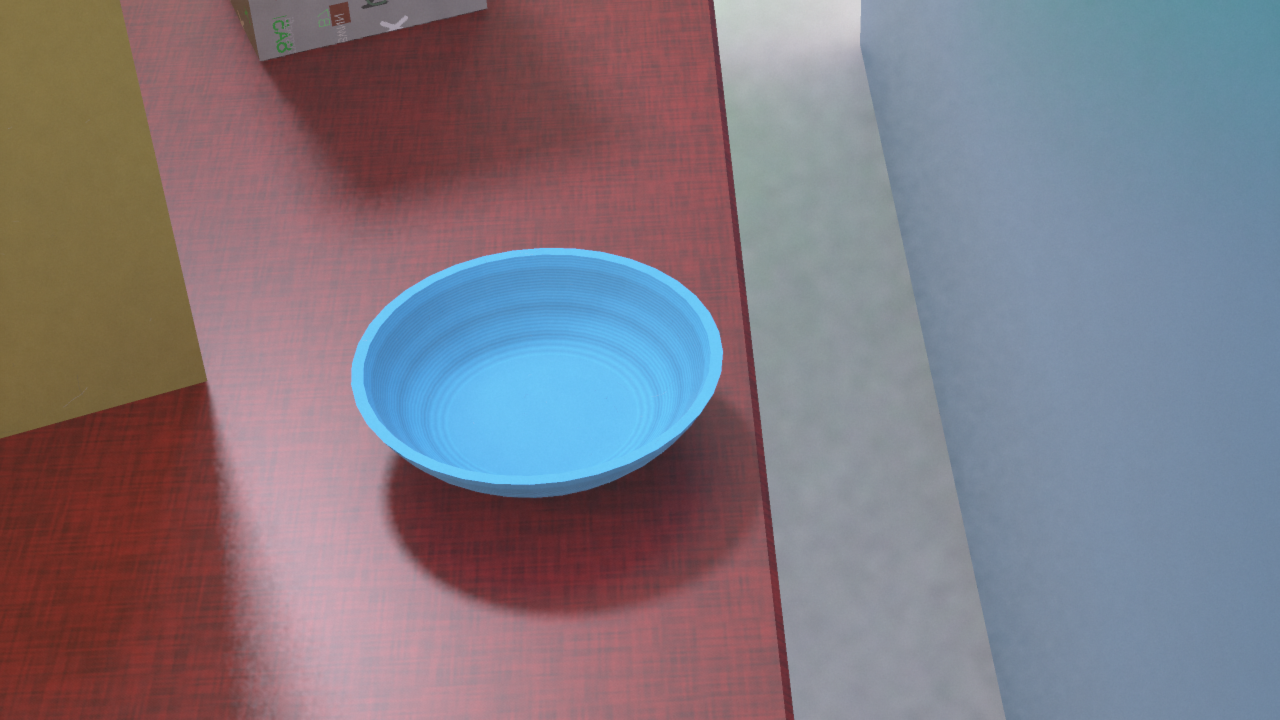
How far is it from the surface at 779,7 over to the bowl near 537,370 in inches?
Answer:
62.2
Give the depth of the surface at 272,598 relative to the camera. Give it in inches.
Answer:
18.9
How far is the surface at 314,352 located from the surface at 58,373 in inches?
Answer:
2.6
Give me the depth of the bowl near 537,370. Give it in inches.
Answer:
21.0
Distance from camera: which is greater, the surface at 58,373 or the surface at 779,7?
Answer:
surface at 779,7
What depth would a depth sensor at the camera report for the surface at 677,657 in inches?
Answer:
18.1
